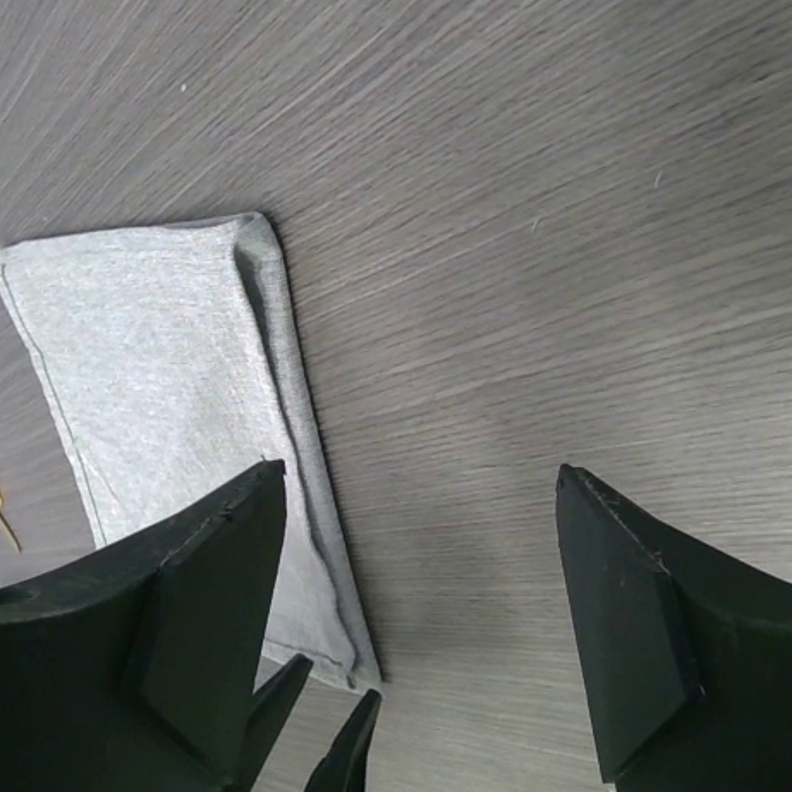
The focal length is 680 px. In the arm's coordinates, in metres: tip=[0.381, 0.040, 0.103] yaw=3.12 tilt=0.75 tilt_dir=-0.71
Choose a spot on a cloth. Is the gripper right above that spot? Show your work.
Cloth: at (158, 332)
Spot straight below the gripper: (583, 360)
Offset right in the image ≈ -0.224 m
Offset up in the image ≈ -0.034 m, ignoring height (the point only appears above the landing spot because of the viewpoint)
Image right, in the arm's axes = (cos(yaw), sin(yaw)) = (cos(3.12), sin(3.12)) = (-1.000, 0.022)
Image up, in the arm's axes = (-sin(yaw), cos(yaw)) = (-0.022, -1.000)
Move = offset right * image right + offset up * image up = -0.224 * (-1.000, 0.022) + (-0.034) * (-0.022, -1.000) = (0.225, 0.029) m
Goal = tip + move = (0.381, 0.040) + (0.225, 0.029) = (0.606, 0.069) m
Distance to move = sqrt(0.225^2 + 0.029^2) = 0.227 m
Lined up (within 0.02 m)? 0.227 >= 0.02, so no
